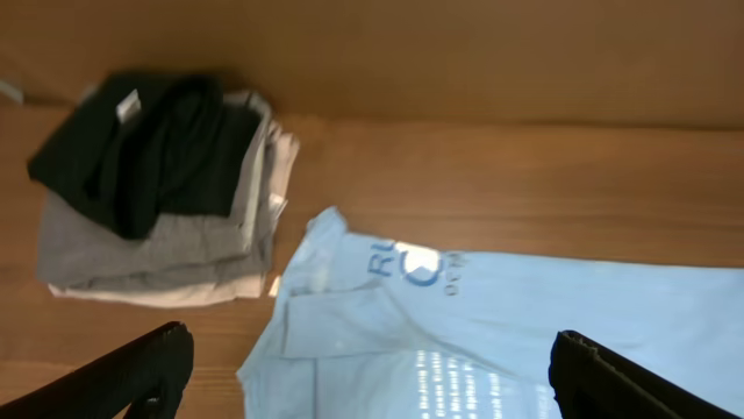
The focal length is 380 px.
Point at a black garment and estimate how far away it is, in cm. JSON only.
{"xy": [148, 167], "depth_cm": 40.9}
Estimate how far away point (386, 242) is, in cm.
53.7
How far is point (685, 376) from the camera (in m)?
0.493
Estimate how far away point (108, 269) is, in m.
0.422
